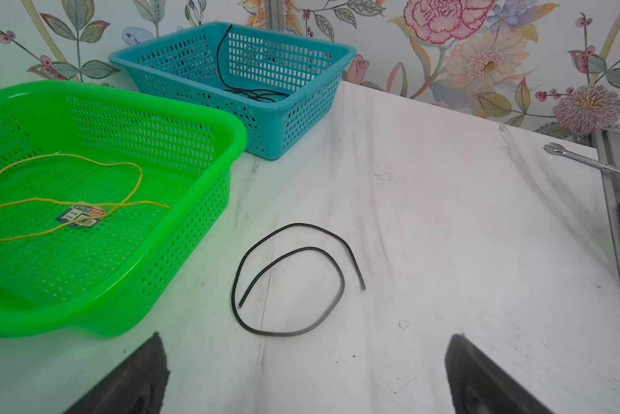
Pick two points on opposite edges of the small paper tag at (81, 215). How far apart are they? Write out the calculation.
True size ≈ 5.3 cm
Edges: (60, 215), (103, 215)
Size in the image = 103 - 60 = 43 px
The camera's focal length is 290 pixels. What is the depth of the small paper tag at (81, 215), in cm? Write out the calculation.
Distance = focal length · true size / size in the image = 290 · 5.3 / 43 = 35.7 cm
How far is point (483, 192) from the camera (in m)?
0.397
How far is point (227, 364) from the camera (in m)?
0.240
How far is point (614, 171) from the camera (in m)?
0.427
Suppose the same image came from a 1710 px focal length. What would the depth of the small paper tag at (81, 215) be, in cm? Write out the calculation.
Distance = focal length · true size / size in the image = 1710 · 5.3 / 43 = 210.8 cm
